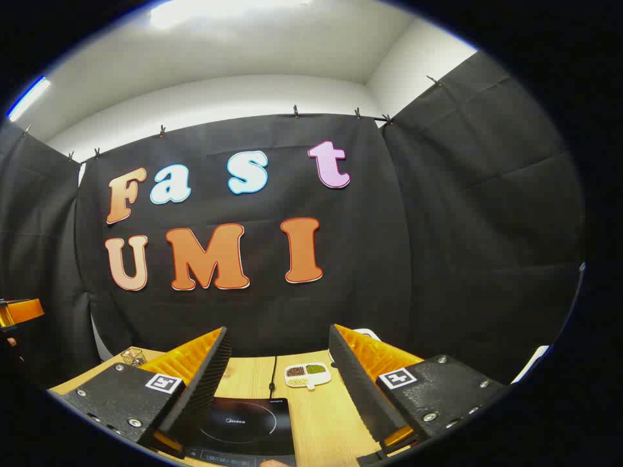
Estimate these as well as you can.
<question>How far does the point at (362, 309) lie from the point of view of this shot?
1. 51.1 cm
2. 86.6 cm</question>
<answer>2</answer>
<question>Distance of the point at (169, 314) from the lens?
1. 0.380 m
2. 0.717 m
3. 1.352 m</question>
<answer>2</answer>
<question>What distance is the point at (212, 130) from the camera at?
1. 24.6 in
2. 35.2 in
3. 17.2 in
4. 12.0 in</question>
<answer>2</answer>
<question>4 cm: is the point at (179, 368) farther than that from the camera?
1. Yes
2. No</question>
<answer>1</answer>
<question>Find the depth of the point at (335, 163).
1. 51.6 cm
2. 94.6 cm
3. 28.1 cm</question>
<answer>2</answer>
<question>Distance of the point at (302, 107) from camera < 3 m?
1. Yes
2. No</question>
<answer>1</answer>
